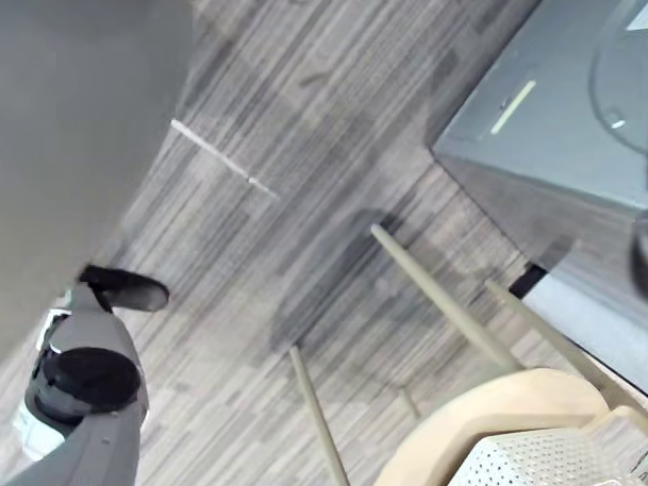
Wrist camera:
The point at column 460, row 141 appears at a camera distance of 59 cm.
Looking at the point at column 470, row 265 and the point at column 398, row 38, the camera sits closer to the point at column 398, row 38.
From the lens, the point at column 596, row 119 is about 37 cm away.
In camera coordinates, the point at column 25, row 220 has a depth of 14 cm.
Seen from the camera, of the point at column 311, row 38 and the point at column 551, row 304 the further one is the point at column 551, row 304.
